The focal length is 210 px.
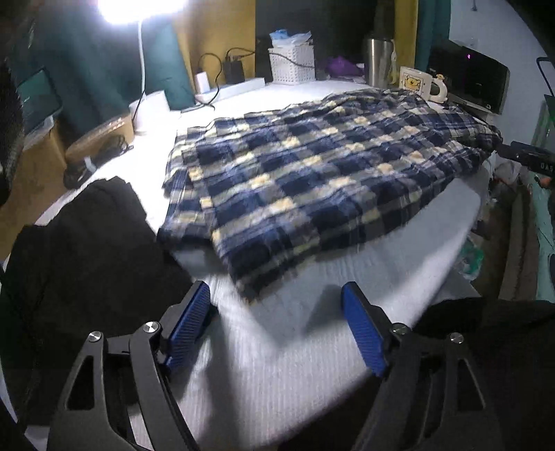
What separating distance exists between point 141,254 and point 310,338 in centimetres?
13.4

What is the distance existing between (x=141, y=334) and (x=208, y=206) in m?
0.10

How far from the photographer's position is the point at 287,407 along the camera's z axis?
3.14 inches

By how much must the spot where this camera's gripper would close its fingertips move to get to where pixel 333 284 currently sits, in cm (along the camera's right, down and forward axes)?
(3.6, -0.1, -0.6)

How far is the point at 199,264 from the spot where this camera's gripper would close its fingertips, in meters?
0.05

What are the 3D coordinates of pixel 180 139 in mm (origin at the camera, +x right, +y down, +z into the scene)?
(-145, -137, 281)

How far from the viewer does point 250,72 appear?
1.619 feet

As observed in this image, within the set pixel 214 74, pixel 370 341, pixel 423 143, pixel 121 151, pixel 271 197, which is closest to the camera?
pixel 370 341

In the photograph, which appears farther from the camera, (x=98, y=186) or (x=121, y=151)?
(x=121, y=151)

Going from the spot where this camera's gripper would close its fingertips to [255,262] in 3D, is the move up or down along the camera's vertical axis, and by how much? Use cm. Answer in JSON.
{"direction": "up", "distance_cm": 1.9}

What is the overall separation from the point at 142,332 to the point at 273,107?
395mm

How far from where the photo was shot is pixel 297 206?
0.414ft

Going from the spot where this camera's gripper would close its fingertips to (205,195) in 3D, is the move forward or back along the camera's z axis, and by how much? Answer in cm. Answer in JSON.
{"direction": "forward", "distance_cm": 2.2}

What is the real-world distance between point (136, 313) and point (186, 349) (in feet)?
0.20

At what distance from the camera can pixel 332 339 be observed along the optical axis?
103 millimetres

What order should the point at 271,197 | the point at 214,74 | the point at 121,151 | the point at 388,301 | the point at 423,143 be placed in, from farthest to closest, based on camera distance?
the point at 214,74 > the point at 121,151 > the point at 423,143 > the point at 271,197 > the point at 388,301

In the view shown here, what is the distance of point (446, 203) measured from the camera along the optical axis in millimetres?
162

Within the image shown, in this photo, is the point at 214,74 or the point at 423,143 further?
the point at 214,74

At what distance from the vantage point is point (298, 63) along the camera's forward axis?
43.8 centimetres

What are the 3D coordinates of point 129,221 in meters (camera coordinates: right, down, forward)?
(-0.137, -0.007, 0.165)

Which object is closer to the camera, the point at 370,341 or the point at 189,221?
the point at 370,341

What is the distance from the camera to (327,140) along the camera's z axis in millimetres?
196

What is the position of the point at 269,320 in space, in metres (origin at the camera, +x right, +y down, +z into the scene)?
(-0.004, 0.051, 0.113)

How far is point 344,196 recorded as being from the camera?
12.8cm

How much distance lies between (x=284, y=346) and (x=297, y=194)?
0.09 meters

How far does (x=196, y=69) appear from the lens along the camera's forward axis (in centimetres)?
40.0
